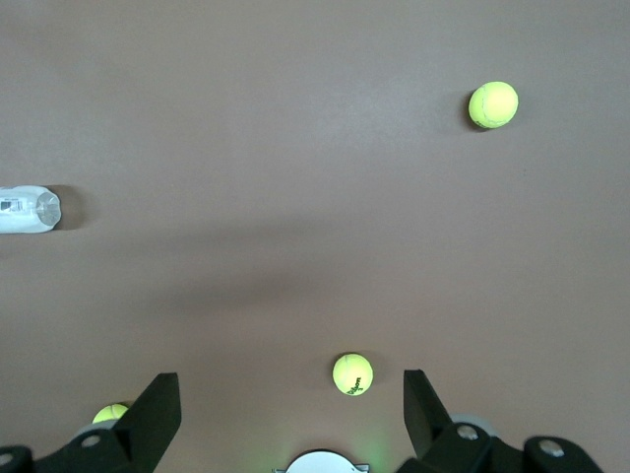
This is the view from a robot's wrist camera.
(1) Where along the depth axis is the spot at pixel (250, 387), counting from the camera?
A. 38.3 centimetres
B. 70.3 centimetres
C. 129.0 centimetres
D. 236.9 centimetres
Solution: B
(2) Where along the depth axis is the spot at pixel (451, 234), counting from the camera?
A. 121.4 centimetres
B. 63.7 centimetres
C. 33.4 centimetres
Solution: B
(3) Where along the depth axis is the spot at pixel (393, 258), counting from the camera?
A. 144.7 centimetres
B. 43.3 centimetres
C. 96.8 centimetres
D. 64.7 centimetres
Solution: D
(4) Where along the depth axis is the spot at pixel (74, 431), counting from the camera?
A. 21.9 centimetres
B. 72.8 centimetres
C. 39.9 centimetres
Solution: B
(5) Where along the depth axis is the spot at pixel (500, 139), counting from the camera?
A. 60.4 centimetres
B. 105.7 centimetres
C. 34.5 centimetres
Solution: A
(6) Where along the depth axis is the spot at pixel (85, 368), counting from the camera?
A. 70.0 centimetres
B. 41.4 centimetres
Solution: A
